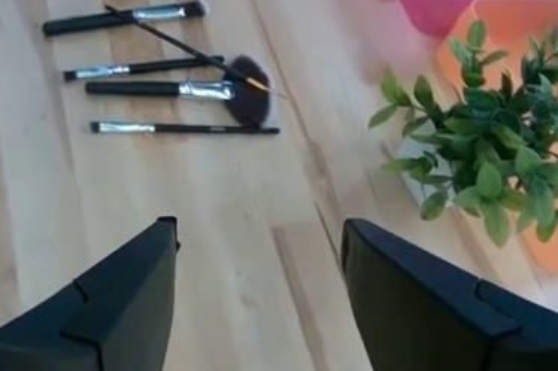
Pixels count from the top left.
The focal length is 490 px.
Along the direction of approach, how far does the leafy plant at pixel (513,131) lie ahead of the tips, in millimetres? 192 millimetres in the pointing direction.
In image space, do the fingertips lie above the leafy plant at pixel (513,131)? No.
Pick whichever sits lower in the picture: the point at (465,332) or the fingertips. The point at (465,332) is lower in the picture.
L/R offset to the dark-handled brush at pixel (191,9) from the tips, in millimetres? 40 millimetres to the left, roughly.
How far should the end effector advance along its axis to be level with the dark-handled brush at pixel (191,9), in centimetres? 35.5 centimetres.
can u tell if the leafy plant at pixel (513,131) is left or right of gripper Right, as far as I can tell.
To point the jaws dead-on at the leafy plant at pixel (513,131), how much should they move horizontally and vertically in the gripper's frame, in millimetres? Shift 168 millimetres to the right and 31 millimetres down.
